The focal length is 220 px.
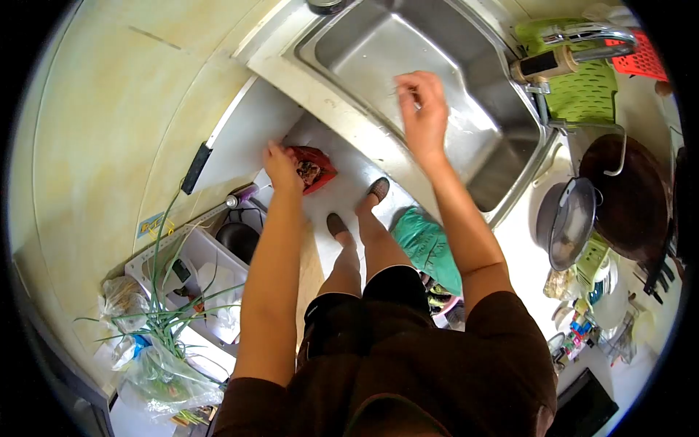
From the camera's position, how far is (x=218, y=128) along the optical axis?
44.8 centimetres

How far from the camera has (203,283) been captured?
659mm

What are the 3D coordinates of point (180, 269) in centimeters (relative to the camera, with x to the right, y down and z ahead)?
(-65.4, 24.2, 65.4)

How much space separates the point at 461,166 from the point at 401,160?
0.311 m

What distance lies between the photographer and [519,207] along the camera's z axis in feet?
1.503

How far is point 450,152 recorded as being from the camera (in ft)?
2.076

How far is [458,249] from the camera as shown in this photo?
13.22 inches

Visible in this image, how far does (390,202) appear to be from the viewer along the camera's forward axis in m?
1.222

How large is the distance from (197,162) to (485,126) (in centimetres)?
84.1

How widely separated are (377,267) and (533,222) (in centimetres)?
48.9

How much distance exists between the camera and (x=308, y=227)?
1.188 metres

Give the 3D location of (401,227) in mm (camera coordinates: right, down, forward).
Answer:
(272, 113, 1161)

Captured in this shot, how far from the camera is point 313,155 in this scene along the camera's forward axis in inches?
42.90

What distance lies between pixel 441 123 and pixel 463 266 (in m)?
0.236

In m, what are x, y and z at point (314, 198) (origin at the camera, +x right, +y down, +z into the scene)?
(-0.205, -0.045, 1.289)

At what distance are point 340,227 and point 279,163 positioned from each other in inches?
33.50

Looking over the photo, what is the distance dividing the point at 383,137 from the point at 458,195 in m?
0.189

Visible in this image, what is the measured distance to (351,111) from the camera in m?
0.403
